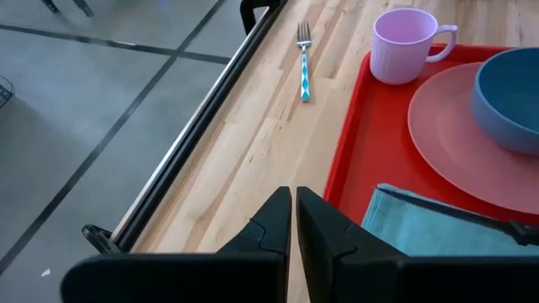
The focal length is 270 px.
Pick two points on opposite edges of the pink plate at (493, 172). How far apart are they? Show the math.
Physical span ≈ 22.0 cm
Edge pixels: (431, 77), (512, 209)
Apparent span = √((512 − 431)² + (209 − 77)²) = 155 px
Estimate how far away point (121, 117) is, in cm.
187.2
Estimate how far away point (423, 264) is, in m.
0.034
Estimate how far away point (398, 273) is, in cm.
3.7
